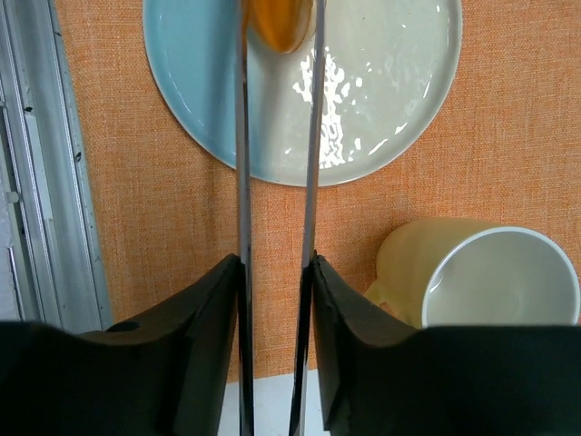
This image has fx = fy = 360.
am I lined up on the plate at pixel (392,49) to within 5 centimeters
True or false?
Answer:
false
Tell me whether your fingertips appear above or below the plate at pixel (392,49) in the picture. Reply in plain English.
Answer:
In the picture, the fingertips are below the plate at pixel (392,49).
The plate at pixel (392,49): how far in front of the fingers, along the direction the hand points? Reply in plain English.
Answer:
For the fingertips to be even with the plate at pixel (392,49), the arm must advance 16.4 centimeters.
